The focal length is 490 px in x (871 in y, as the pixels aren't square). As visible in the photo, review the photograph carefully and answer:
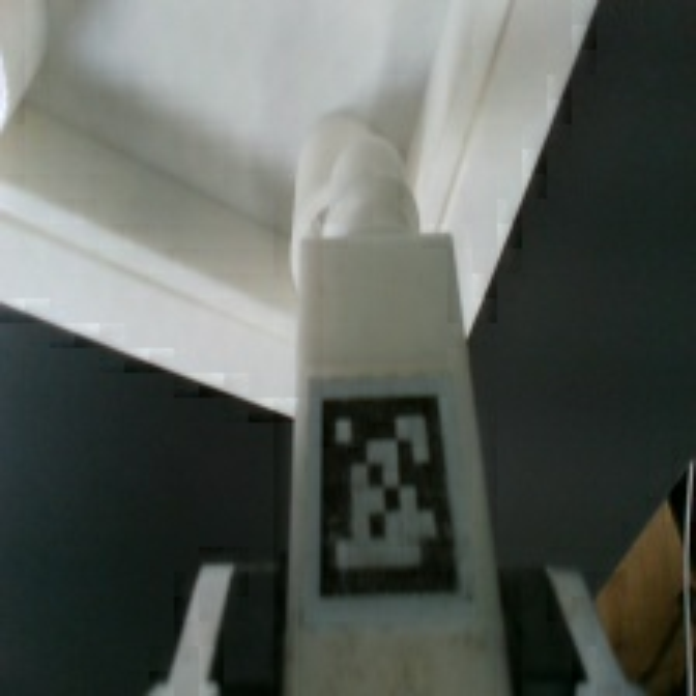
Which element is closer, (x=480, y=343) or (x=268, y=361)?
(x=268, y=361)

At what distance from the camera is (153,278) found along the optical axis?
161 millimetres

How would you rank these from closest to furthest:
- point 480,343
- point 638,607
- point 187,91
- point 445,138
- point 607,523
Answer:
point 445,138 → point 187,91 → point 480,343 → point 607,523 → point 638,607

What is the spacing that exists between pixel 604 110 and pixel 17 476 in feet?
0.882

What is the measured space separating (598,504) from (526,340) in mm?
81

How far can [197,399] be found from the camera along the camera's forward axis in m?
0.218

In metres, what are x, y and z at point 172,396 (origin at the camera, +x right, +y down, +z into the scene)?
(-0.080, 0.013, 0.217)

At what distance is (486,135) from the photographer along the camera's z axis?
0.143 meters

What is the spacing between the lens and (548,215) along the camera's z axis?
0.611 ft

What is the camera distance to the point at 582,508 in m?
0.253

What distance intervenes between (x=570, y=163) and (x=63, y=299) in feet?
0.582

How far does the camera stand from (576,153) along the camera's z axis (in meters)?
0.177

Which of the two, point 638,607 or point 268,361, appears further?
point 638,607

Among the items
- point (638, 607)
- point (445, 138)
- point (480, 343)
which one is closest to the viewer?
point (445, 138)

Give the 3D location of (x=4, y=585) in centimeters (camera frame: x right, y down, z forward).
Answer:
(-19.1, 7.5, 26.9)

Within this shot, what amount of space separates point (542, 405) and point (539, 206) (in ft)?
0.203

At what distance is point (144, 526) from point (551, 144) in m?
0.214

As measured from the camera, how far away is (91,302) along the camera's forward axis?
0.164 meters

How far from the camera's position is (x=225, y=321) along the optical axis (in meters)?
0.168

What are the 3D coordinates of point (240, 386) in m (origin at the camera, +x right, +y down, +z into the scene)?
(-0.041, 0.009, 0.179)

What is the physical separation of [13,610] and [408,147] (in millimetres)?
267

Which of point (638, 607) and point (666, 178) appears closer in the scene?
point (666, 178)

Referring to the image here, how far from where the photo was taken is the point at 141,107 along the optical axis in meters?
0.165
